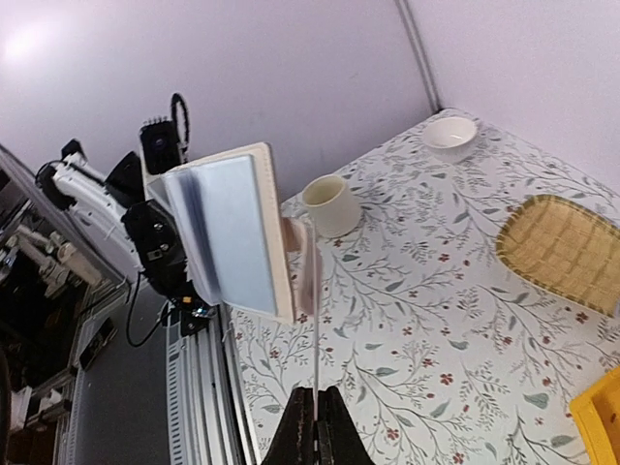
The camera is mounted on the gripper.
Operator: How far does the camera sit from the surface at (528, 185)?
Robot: Roughly 50.5 cm.
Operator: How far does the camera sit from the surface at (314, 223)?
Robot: Roughly 63.1 cm.
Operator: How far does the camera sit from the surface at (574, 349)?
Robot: Roughly 30.0 cm.
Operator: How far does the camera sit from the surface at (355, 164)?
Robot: Roughly 79.1 cm.
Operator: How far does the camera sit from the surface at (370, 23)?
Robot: Roughly 68.3 cm.
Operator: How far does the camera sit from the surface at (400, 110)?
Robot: Roughly 83.5 cm.
